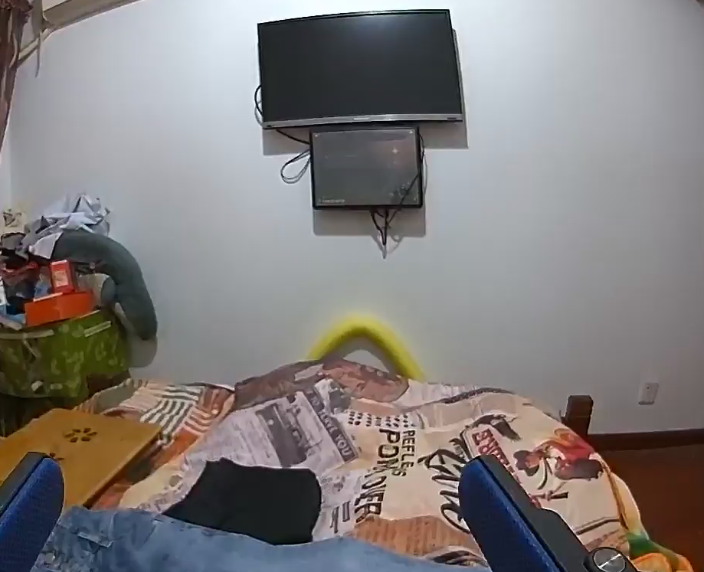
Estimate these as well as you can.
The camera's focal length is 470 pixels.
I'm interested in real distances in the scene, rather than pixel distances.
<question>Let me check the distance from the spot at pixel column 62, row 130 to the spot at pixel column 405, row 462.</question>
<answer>Estimated: 2.03 meters.</answer>
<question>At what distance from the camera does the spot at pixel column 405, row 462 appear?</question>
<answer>The spot at pixel column 405, row 462 sits about 0.79 meters away.</answer>
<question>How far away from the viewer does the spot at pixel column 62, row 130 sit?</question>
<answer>It's about 1.80 meters away.</answer>
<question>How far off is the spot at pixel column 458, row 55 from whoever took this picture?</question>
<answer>Its depth is about 1.59 meters.</answer>
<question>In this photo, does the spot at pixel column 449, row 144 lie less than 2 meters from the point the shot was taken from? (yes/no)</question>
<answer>yes</answer>
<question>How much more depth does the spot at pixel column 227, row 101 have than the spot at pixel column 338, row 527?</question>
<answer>Roughly 1.14 meters.</answer>
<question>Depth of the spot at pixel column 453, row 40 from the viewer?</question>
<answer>1.53 meters.</answer>
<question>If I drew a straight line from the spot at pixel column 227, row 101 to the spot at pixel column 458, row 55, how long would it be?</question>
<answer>I get 0.90 meters.</answer>
